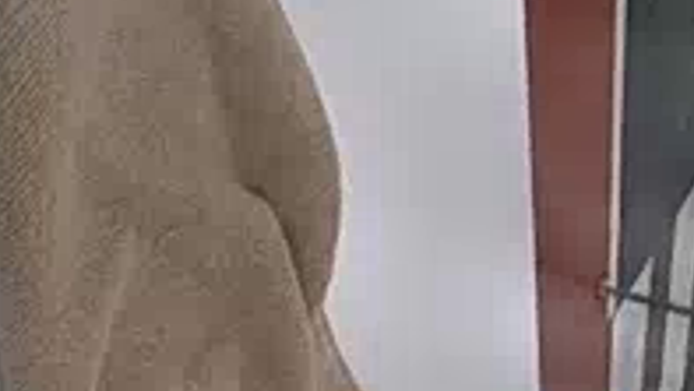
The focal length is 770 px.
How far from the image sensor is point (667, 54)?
3693 millimetres

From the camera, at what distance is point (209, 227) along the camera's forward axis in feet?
1.095

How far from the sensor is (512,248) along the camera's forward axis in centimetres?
61.1

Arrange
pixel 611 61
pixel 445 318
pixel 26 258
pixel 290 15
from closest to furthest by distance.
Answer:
pixel 26 258 < pixel 290 15 < pixel 445 318 < pixel 611 61

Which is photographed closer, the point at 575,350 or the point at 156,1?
the point at 156,1

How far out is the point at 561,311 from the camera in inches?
129.34

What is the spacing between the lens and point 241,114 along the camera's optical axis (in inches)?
13.27

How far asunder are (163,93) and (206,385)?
0.137 m

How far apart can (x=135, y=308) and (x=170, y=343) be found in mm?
26

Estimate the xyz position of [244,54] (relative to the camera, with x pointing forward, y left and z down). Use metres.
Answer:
(0.330, 0.045, -0.060)

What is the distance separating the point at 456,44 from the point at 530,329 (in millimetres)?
304

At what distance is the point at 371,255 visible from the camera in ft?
1.481

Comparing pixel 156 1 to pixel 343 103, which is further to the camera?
pixel 343 103

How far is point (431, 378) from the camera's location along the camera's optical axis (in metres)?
0.548

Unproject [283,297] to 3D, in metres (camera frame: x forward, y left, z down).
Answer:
(0.355, 0.030, 0.048)

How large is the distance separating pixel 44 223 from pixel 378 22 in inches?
8.44

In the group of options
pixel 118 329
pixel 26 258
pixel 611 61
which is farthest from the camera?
pixel 611 61

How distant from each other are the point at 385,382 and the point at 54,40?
32.1 cm

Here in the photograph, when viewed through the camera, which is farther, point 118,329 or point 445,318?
point 445,318

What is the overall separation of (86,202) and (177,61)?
0.068 m

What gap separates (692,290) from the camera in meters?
5.268

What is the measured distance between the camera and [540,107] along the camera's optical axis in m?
2.645

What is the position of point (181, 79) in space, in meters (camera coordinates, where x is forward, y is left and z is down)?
(0.309, 0.068, -0.047)
